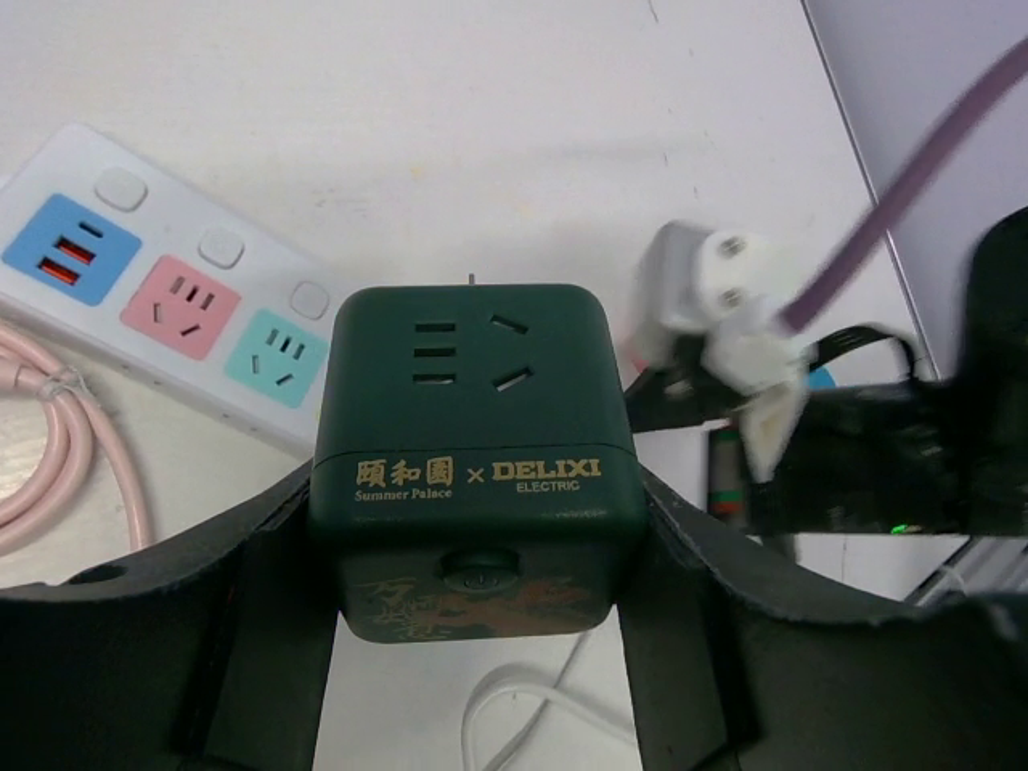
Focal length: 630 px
When painting this scene from back to front, would the dark green cube plug be painted before the long white power strip?
No.
Which would a tape measure from the camera show a smaller reading for, the long white power strip or the dark green cube plug?
The dark green cube plug.
From the camera's view, the space between the long white power strip and the dark green cube plug lies on which side of the long white power strip, left or right?
Right.
Sweeping the gripper from the image's left edge toward its right edge, which object does it meet first, the dark green cube plug or the long white power strip?
The long white power strip.
Reading the image line by line, starting at the top like a page of text, which of the dark green cube plug or the long white power strip comes later?
The dark green cube plug.
